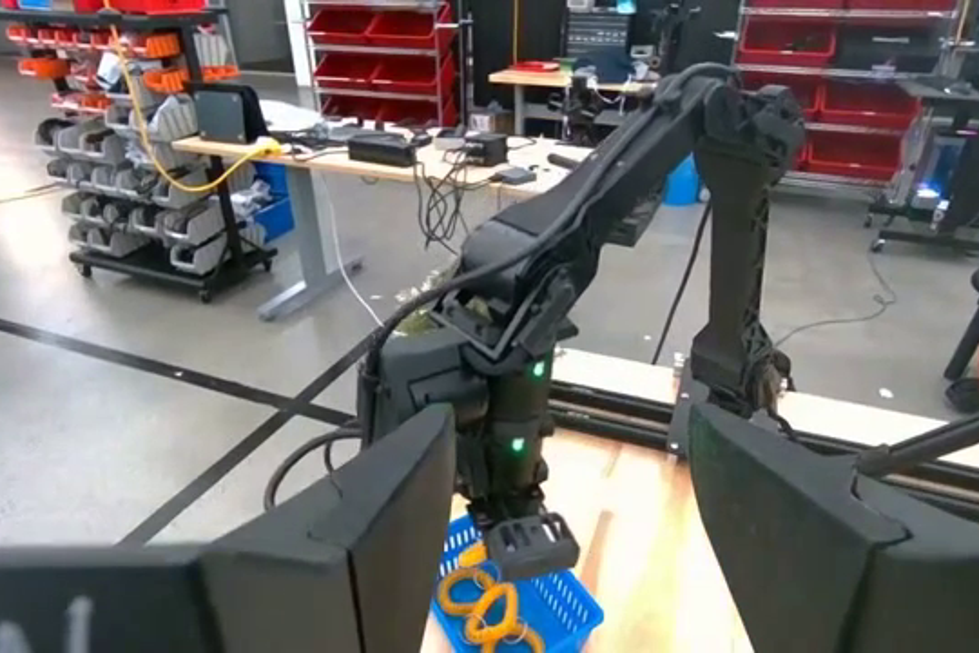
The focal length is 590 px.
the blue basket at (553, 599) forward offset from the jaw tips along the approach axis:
29.8 centimetres
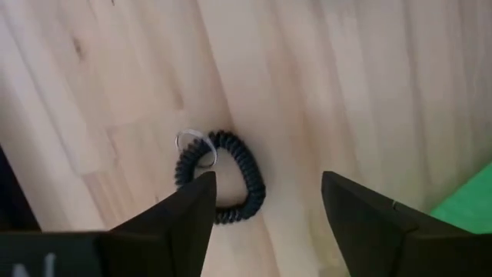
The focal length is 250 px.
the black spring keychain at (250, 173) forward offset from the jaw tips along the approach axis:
1.3 centimetres
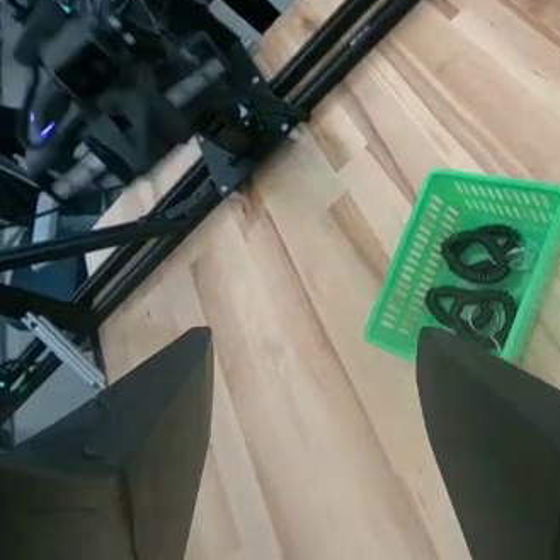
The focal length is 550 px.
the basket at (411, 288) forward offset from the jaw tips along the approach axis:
33.1 centimetres
